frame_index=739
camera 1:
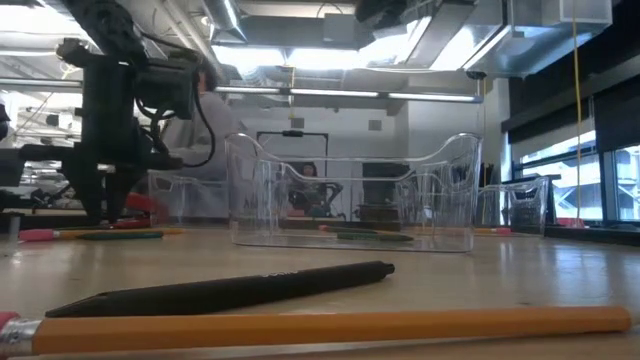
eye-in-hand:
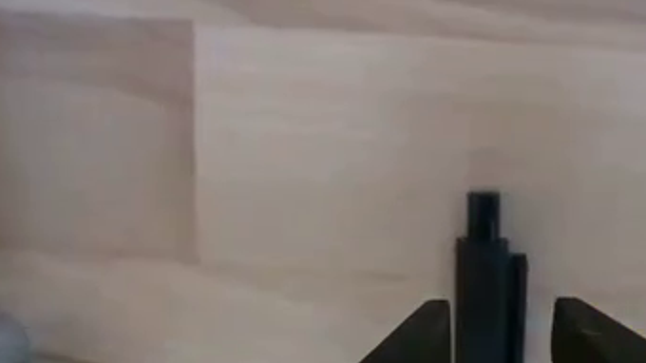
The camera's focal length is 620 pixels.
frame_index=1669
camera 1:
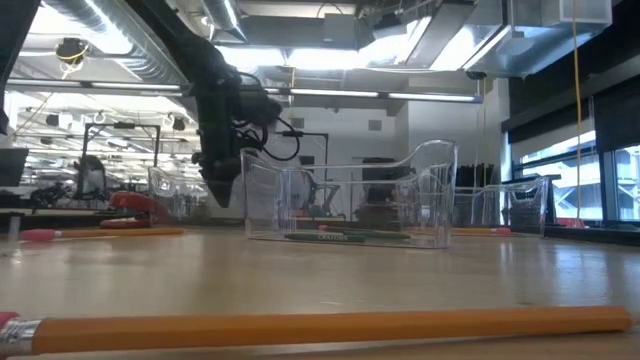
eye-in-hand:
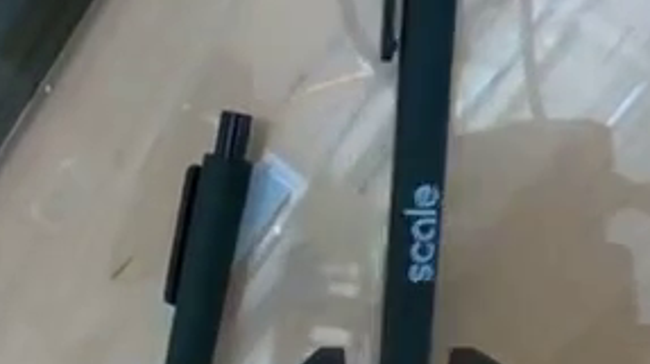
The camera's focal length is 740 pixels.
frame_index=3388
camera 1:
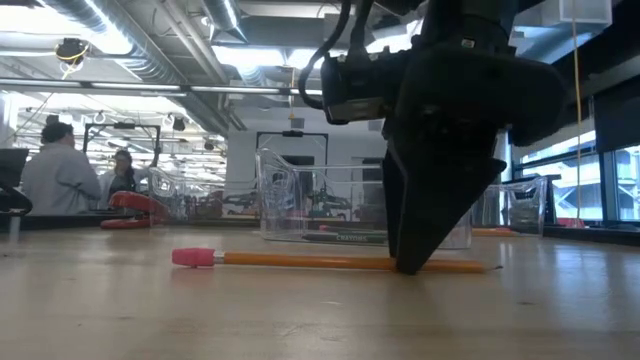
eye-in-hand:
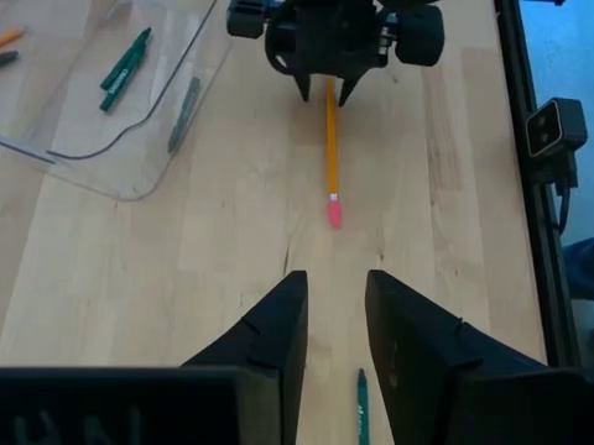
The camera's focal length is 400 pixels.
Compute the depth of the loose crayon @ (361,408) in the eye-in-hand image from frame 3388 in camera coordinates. ~32.6 cm.
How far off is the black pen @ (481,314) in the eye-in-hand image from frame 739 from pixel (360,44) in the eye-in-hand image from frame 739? ~5.6 cm.
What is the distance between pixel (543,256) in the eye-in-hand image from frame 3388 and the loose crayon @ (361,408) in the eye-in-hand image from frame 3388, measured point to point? ~22.1 cm.
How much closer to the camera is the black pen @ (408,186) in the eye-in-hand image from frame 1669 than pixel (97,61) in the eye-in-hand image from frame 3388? 29.4 cm.
